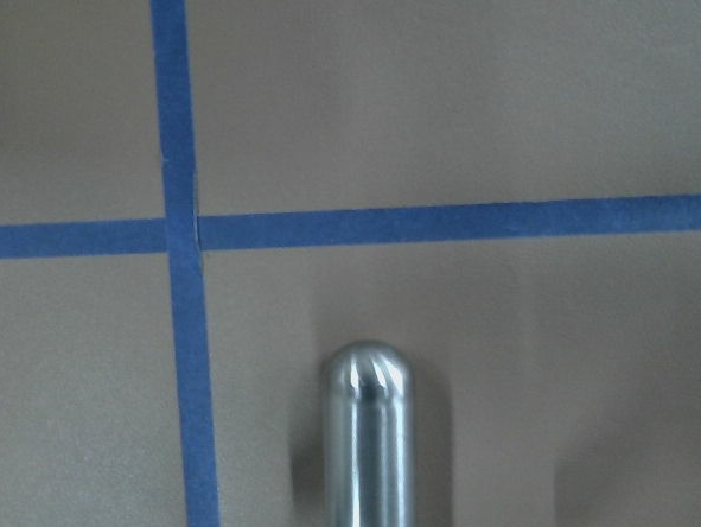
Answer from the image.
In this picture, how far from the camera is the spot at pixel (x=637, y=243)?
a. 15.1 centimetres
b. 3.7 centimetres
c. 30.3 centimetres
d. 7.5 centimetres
a
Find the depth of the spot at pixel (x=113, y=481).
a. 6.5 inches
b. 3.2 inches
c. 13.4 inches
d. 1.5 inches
a
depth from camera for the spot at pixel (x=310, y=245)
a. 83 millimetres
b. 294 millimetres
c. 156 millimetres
c
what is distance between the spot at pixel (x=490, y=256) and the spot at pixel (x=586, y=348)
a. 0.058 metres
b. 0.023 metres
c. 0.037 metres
c
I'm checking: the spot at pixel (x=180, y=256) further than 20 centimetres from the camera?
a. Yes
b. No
b
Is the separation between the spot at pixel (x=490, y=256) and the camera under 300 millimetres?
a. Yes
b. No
a
